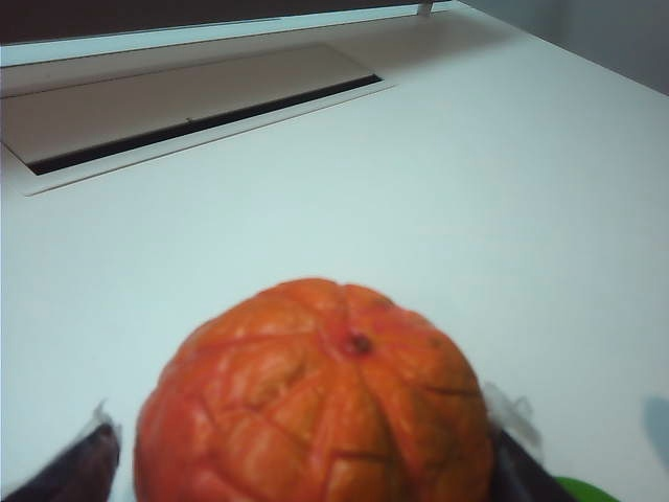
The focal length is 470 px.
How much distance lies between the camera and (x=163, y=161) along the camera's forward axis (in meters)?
0.318

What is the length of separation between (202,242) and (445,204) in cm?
19.0

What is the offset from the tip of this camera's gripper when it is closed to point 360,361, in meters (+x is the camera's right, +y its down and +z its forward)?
(0.012, -0.019, -0.012)

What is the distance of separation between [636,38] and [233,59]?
2.725 ft

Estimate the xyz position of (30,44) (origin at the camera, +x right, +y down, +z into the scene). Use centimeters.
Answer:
(-23.5, -15.6, 35.6)

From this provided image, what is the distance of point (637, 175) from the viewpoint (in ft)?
1.642

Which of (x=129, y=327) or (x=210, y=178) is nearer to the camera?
(x=129, y=327)

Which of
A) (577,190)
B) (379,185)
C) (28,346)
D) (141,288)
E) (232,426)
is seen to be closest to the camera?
(232,426)

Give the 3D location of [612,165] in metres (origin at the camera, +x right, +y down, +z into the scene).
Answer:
(0.284, -0.091, 0.504)

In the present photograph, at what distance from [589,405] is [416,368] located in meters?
0.213

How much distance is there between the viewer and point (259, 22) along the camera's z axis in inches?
20.56

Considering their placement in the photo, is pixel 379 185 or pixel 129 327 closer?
pixel 129 327

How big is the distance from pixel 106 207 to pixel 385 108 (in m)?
0.292

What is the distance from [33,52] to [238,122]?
16.2 cm

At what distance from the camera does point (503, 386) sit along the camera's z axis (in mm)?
248

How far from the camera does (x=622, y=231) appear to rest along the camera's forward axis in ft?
1.321

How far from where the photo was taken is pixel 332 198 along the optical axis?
33.6 cm

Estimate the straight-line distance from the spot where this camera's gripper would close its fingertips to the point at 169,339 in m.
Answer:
0.143

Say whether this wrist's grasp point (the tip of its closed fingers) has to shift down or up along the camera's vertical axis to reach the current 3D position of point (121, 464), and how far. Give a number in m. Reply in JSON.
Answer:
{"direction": "down", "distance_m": 0.040}

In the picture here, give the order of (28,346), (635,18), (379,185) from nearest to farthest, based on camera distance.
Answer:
(28,346)
(379,185)
(635,18)

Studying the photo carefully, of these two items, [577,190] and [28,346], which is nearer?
[28,346]

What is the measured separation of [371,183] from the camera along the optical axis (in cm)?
36.3

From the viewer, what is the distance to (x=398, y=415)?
0.079 metres

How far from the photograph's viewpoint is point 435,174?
1.311 ft

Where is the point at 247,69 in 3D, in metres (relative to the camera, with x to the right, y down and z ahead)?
(-0.092, -0.175, 0.457)

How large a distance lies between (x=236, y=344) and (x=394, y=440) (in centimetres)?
3.1

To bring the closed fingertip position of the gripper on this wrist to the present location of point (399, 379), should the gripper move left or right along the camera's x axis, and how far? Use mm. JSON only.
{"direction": "right", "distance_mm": 19}
